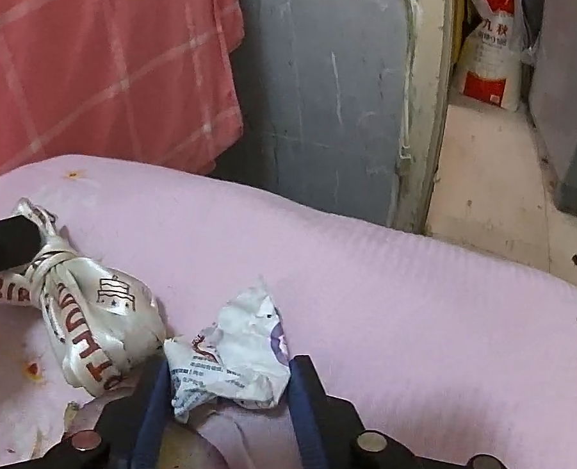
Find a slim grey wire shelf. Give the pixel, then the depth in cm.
I don't see the slim grey wire shelf anywhere in the frame.
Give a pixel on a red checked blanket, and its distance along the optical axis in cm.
(3, 16), 18.6 cm
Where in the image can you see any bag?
(105, 325)
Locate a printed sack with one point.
(493, 41)
